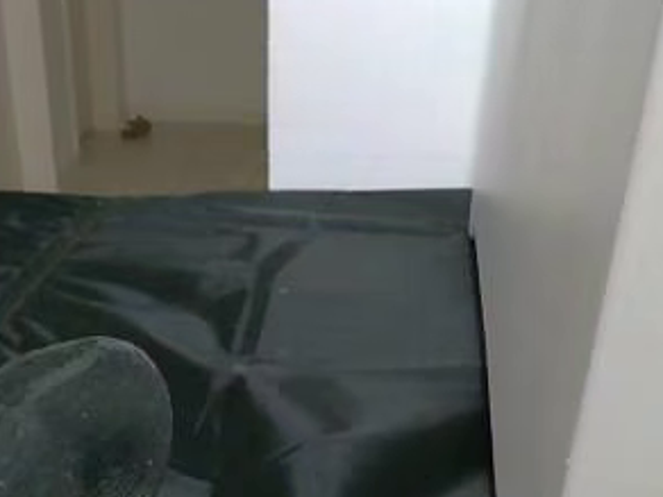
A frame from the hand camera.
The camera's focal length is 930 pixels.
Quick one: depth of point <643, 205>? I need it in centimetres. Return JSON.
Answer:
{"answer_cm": 18.8}
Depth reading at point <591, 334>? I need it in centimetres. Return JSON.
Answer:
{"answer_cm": 20.6}
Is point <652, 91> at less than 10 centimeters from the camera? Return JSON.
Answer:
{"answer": false}
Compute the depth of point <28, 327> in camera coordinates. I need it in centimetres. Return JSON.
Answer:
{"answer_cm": 53.6}
